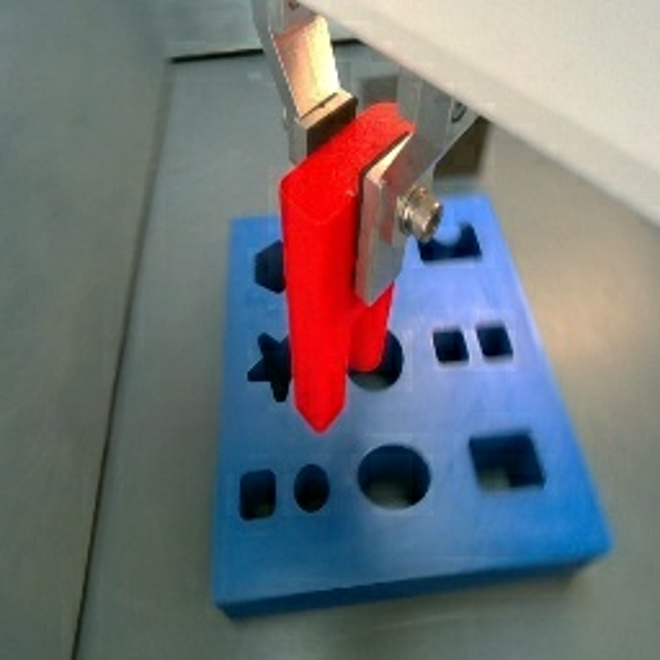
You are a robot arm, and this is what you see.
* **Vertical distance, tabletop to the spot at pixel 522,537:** 4.8 centimetres
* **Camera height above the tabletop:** 28.9 centimetres
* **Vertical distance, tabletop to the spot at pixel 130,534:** 0.0 centimetres
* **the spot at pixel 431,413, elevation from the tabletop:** 4.9 centimetres
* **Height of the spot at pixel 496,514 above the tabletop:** 4.8 centimetres
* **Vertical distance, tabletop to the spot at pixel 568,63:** 25.7 centimetres
